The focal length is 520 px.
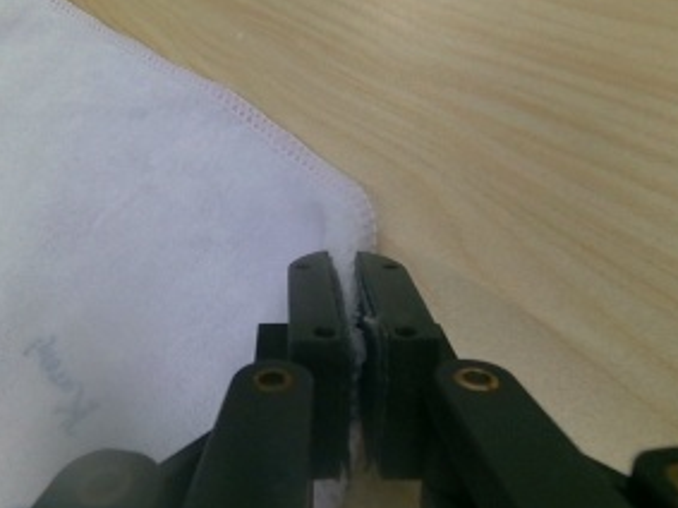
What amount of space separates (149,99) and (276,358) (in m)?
0.118

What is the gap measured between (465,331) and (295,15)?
0.387ft

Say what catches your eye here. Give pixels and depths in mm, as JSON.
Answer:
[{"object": "cloth", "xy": [29, 219], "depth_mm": 145}]

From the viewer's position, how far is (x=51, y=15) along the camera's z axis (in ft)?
0.635

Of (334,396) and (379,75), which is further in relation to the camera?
(379,75)

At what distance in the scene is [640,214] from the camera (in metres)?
0.124

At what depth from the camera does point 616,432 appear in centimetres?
10.3

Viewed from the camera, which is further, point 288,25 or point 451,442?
point 288,25

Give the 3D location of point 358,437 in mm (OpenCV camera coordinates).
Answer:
(3, 32, 90)

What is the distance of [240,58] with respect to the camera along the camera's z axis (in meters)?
0.166

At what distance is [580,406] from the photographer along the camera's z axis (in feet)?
0.349

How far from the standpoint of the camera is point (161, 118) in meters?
0.160

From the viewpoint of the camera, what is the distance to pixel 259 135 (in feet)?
0.482

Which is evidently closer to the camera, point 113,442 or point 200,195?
point 113,442

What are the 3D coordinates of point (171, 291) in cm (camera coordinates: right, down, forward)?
(-4.0, 0.9, 12.1)

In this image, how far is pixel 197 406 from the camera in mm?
101
